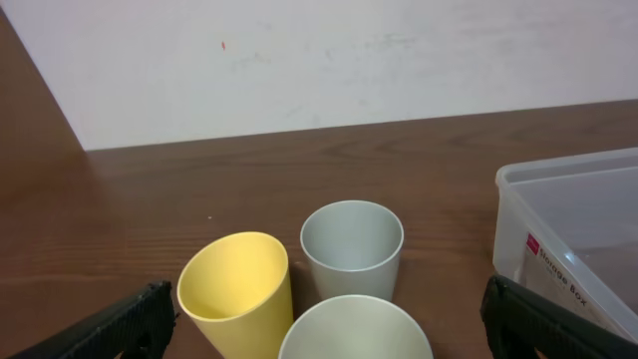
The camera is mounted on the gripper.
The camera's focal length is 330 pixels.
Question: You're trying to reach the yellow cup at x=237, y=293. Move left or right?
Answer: Left, I think.

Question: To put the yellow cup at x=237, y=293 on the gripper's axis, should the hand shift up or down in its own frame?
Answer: You'd move down.

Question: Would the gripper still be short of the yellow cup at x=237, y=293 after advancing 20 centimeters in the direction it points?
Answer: nope

